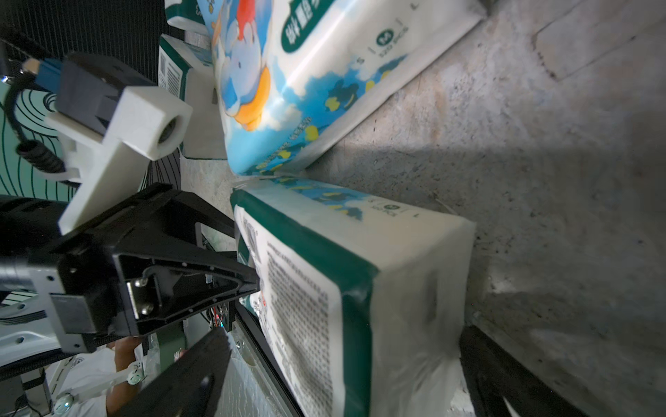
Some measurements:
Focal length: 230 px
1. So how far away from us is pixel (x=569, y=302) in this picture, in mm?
83
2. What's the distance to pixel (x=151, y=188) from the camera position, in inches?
7
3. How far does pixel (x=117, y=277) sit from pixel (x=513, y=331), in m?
0.20
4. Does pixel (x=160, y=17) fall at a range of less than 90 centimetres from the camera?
yes
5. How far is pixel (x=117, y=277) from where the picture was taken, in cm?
14
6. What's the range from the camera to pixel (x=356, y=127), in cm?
15
